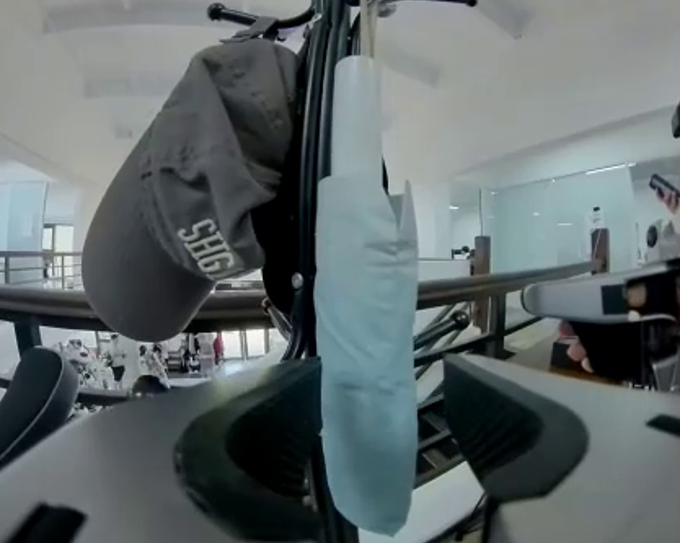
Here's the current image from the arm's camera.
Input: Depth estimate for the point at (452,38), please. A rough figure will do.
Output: about 1.9 m
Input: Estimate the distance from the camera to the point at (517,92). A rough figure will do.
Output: about 1.8 m
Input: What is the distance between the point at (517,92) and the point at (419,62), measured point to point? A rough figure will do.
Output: about 1.4 m
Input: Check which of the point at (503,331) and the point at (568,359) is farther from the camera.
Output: the point at (503,331)
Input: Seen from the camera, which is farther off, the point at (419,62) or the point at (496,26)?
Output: the point at (419,62)
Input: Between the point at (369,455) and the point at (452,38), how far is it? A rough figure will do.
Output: about 3.6 m
